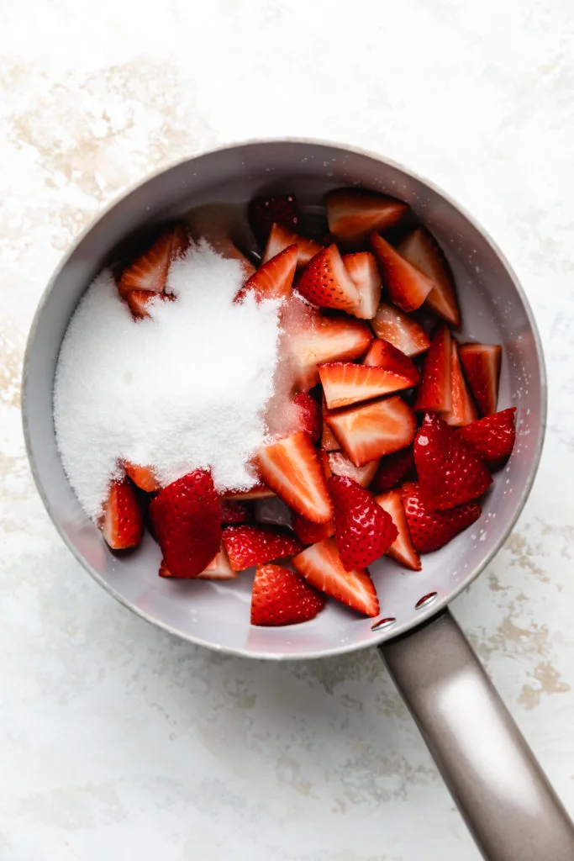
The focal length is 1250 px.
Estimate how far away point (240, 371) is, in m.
0.406
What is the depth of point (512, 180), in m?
0.438
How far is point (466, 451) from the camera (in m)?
0.408
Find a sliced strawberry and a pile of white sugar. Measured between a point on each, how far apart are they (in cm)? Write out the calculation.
Sliced strawberry: at (187, 523), depth: about 40.5 cm
Pile of white sugar: at (165, 380), depth: about 40.5 cm
Offset across the image: about 4.7 cm
Depth offset = 40.5 - 40.5 = 0.0 cm
Distance = sqrt(offset across the image^2 + depth offset^2) = sqrt(4.7^2 + 0.0^2) = 4.7 cm
